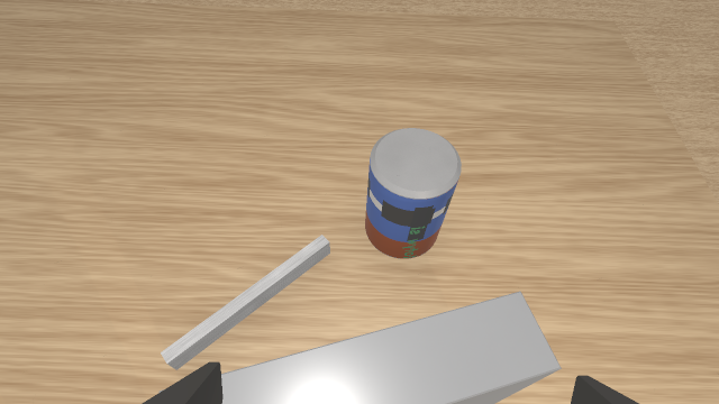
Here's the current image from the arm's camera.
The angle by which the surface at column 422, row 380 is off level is 0 deg.
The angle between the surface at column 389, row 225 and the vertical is 0 deg.
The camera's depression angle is 56 deg.
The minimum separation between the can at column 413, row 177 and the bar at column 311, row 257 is 4.0 cm.
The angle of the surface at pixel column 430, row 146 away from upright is 90 deg.
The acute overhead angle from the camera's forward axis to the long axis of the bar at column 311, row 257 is 46 deg.
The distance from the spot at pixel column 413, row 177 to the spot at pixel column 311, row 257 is 12.6 cm.
